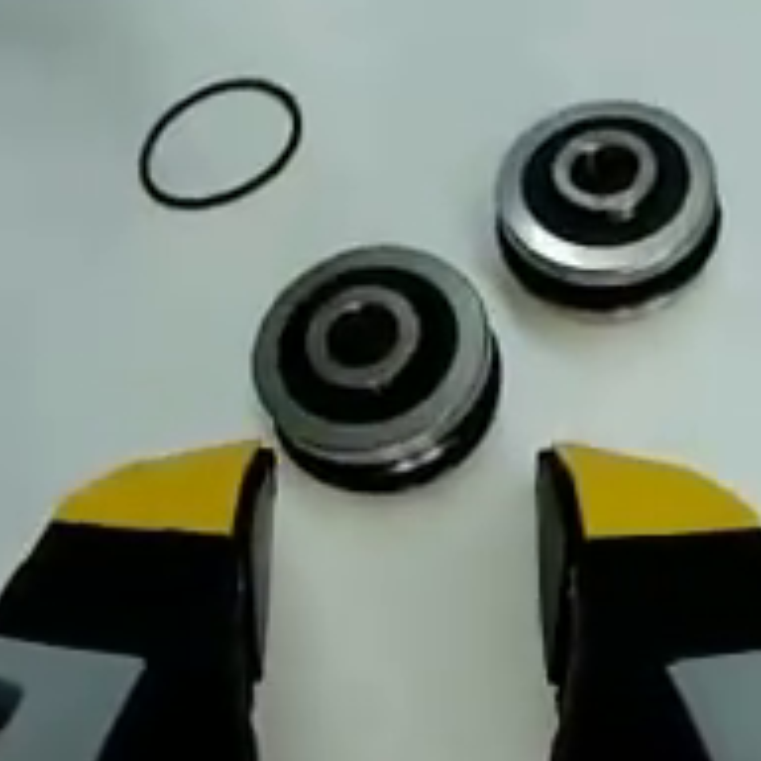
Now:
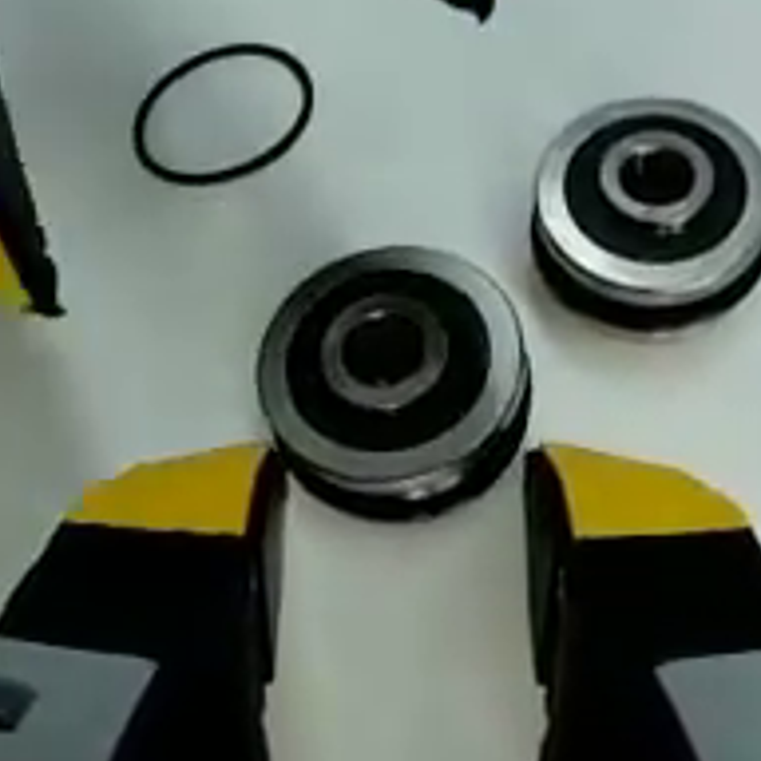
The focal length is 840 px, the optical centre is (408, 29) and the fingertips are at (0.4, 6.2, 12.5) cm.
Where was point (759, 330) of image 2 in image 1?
[713, 305]
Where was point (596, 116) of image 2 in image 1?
[551, 121]
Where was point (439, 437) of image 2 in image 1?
[415, 409]
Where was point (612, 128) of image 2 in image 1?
[564, 131]
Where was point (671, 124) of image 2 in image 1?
[618, 123]
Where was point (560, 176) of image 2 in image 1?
[519, 176]
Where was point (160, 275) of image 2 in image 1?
[165, 289]
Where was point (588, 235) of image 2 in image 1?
[546, 227]
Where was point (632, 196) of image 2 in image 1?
[583, 189]
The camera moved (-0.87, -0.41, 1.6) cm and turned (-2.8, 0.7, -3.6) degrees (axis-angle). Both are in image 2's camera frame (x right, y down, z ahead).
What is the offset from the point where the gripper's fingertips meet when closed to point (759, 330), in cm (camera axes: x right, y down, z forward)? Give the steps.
In image 1: (713, 305)
Lens distortion: too large to triangulate
Estimated depth ≈ 13.2 cm
Right of the camera ≈ 6.2 cm
Down from the camera ≈ 5.3 cm
From the fingertips = (right, down, depth) − fingertips = (6.2, 5.3, 13.2) − (0.4, 6.2, 12.5) = (5.8, -0.9, 0.7) cm
Between the fingers? no
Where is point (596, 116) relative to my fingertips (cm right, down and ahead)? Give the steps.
In image 1: (551, 121)
Lens distortion: small
Corrected for the turn = (551, 121) rotated by (2.8, -0.7, 3.6) degrees = (535, 88)
Shift in x = 535 − 596 = -61 px
Pixels from centre = 535 − 408 = 127 px
Depth = (focal length × move right − pixels from centre × move ahead) ÷ shift = (840 × (-0.87) − 127 × 1.6) ÷ (-61) = (-730.8 − 203.2) ÷ (-61) = -934 ÷ (-61) = 15.3 cm
Right of the camera = (x − centre x) × depth ÷ focal length = (596 − 408) × 15.3 ÷ 840 = 3.4 cm
Down from the camera = (y − centre y) × depth ÷ focal length = (116 − 29) × 15.3 ÷ 840 = 1.6 cm
From the fingertips = (right, down, depth) − fingertips = (3.4, 1.6, 15.3) − (0.4, 6.2, 12.5) = (3.0, -4.6, 2.8) cm
Between the fingers? no
